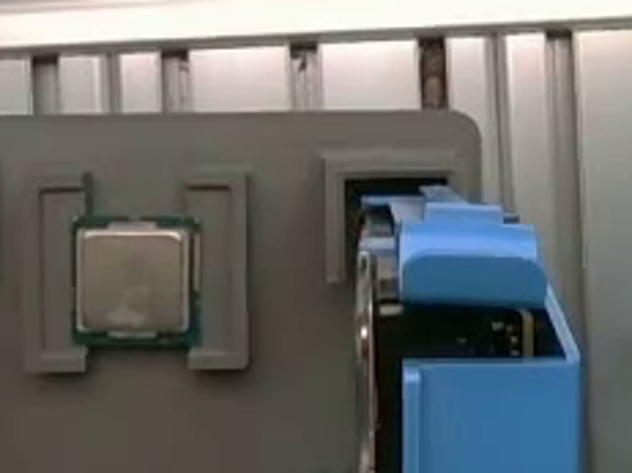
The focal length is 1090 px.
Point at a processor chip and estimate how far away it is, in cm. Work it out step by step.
Location: (132, 261)
Endpoints: (136, 220), (136, 343)
Size in pixels = 343 - 220 = 123 px
Physical size ≈ 3.6 cm
Depth = focal length * physical size / size in pixels = 1090 * 3.6 / 123 = 31.9 cm
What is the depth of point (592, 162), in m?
0.340
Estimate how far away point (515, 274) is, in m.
0.122
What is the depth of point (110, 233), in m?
0.313
